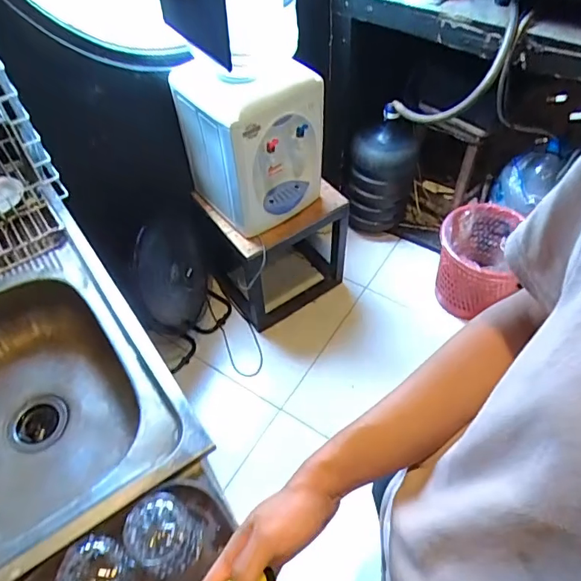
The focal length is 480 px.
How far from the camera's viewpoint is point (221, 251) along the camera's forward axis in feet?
5.854

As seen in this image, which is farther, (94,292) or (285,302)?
(285,302)

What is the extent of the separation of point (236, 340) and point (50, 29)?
41.72 inches

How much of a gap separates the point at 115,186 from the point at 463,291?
1178 mm

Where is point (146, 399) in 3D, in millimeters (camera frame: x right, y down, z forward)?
(-242, 183, 802)

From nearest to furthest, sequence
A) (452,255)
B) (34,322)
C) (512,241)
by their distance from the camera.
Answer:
(512,241), (34,322), (452,255)

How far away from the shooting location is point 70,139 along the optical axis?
1.365m

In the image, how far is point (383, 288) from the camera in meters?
1.772

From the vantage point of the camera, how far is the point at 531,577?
0.236 metres

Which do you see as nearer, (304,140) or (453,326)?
(304,140)

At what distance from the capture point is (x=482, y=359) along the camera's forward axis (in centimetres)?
40.8

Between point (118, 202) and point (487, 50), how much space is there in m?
1.178

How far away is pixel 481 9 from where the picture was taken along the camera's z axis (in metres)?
1.329

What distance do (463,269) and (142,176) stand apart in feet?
3.476

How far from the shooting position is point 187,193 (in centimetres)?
158.1

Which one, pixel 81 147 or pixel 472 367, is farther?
pixel 81 147

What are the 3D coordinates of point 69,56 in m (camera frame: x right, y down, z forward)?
(-0.529, -0.557, 1.138)

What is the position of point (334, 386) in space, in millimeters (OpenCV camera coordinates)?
(143, 314, 1558)

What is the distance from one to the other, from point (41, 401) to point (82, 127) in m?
0.801

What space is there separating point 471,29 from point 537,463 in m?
1.352

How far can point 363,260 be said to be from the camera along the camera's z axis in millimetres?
1887

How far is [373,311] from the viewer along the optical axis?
171.6 centimetres

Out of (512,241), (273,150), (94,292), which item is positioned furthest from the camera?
(273,150)
